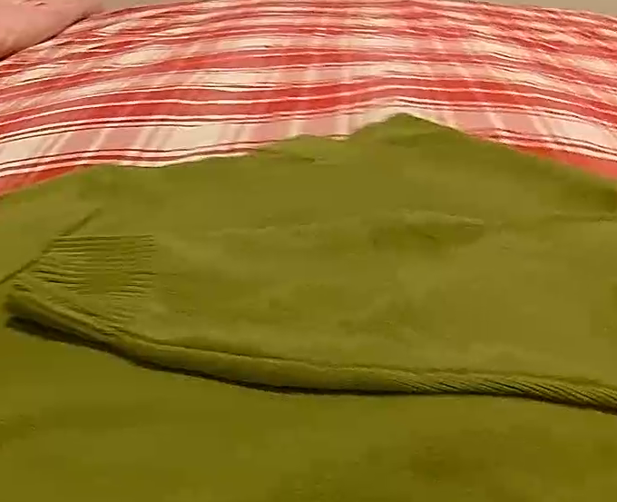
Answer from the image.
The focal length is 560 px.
> Which is nearest the camera out of the spot at (18, 71) and the spot at (481, 288)?
The spot at (481, 288), by the look of it.
> Depth estimate for the spot at (282, 293), please. [inches]
About 9.8 inches.
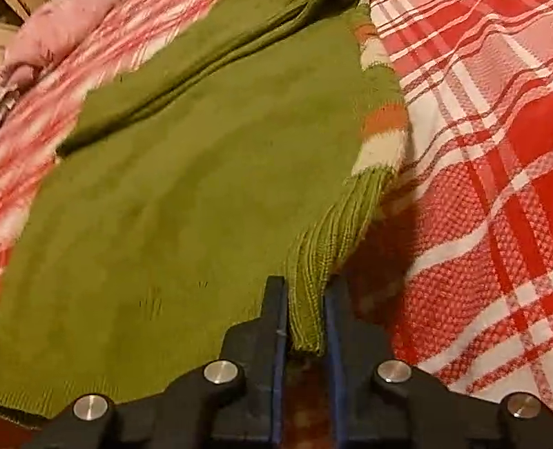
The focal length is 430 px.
> Which is nearest the camera out of the spot at (496, 365) and the spot at (189, 220)?
The spot at (496, 365), by the look of it.
> Depth estimate for the spot at (144, 39), please. [inches]
About 27.8 inches.
